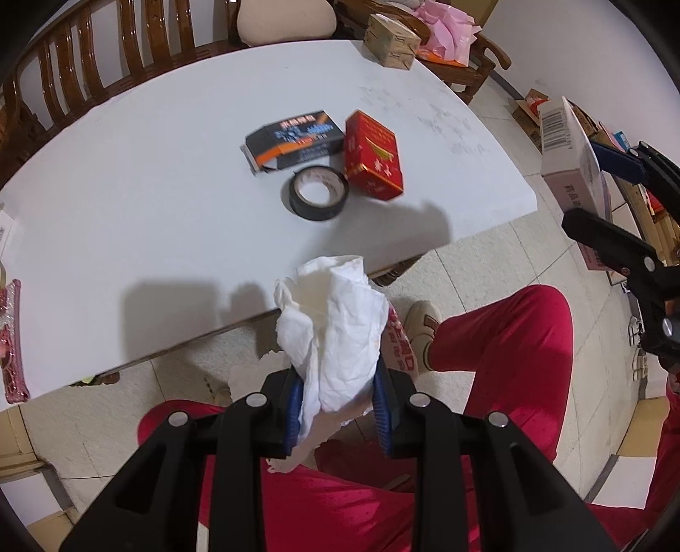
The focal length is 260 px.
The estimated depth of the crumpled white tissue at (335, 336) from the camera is 0.08 m.
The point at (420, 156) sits 0.28 m from the camera.
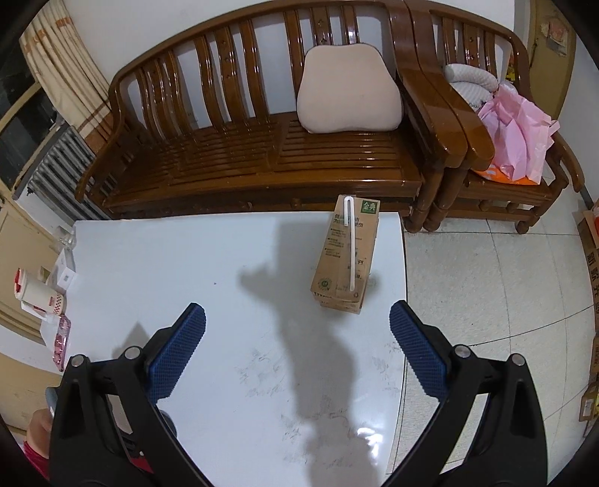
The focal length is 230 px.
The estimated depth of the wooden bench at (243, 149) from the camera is 0.89 m.
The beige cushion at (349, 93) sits 0.72 m from the camera.
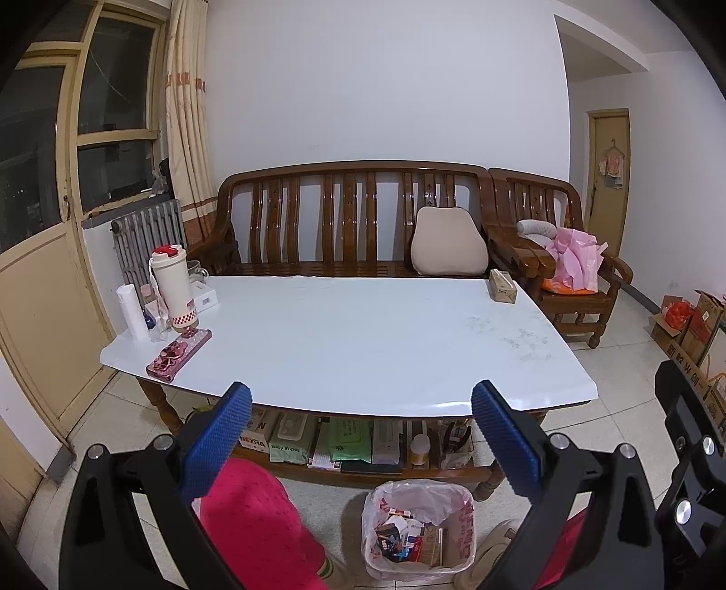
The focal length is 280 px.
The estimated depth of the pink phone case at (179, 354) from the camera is 0.46 m.
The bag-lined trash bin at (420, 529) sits 0.53 m from the camera.
